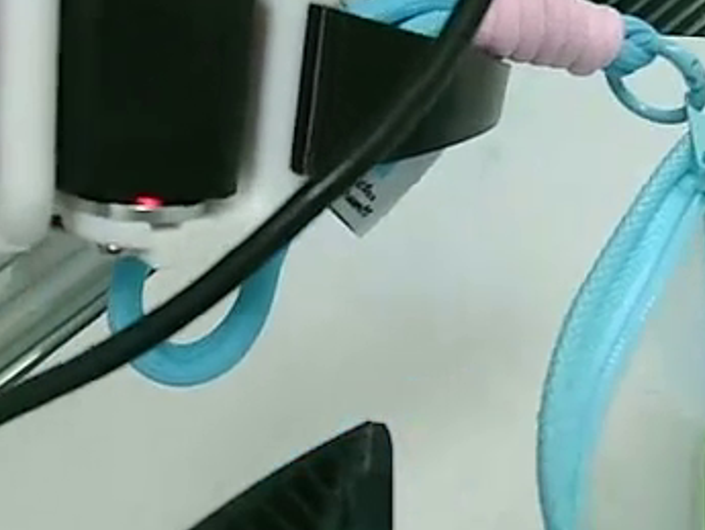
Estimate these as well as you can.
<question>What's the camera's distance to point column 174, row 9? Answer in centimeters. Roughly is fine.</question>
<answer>~13 centimeters.</answer>
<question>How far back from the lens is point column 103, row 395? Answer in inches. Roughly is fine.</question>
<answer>~24 inches.</answer>
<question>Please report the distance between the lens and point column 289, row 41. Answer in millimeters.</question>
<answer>~140 millimeters.</answer>
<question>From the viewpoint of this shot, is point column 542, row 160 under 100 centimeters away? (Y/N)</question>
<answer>Y.</answer>
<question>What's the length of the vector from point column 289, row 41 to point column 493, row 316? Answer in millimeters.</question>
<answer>~367 millimeters.</answer>
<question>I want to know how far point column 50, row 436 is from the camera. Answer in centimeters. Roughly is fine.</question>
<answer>~59 centimeters.</answer>
